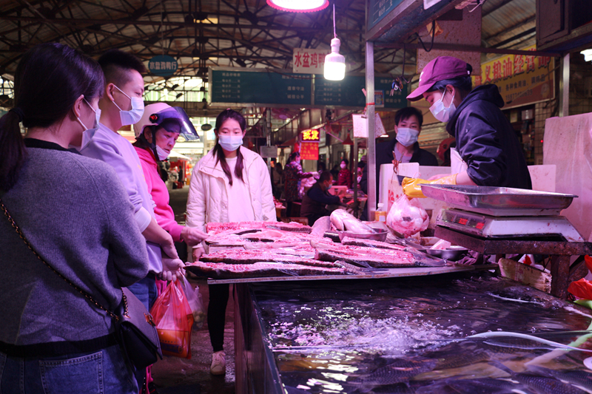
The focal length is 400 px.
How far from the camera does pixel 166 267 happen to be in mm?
2258

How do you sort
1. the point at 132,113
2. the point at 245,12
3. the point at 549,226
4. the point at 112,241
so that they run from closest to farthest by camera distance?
the point at 112,241 → the point at 549,226 → the point at 132,113 → the point at 245,12

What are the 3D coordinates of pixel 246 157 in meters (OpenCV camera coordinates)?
(-0.44, -0.36, 3.53)

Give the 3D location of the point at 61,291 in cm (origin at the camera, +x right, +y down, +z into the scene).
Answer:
(-74, 30, 125)

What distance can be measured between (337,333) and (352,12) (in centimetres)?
1133

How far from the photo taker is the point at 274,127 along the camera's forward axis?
79.7ft

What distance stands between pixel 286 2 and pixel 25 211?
2.94 meters

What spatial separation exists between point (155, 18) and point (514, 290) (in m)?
15.6

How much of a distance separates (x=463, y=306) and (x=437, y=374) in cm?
58

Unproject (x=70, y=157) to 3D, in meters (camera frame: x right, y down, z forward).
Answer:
(-0.71, -0.12, 1.25)

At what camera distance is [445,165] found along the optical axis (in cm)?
557

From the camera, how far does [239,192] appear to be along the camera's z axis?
3420mm

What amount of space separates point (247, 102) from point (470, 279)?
7.91 meters

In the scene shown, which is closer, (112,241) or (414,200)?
(112,241)

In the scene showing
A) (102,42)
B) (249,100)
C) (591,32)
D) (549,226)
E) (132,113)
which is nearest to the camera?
(549,226)

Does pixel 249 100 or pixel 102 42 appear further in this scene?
pixel 102 42

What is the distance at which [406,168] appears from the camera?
3098mm

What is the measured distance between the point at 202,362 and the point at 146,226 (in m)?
2.04

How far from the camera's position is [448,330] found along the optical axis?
1267mm

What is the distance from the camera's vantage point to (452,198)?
1.80 m

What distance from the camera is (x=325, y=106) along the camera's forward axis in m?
9.56

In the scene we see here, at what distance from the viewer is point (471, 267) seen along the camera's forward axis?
1.83 m

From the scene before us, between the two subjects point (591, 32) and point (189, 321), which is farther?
point (591, 32)
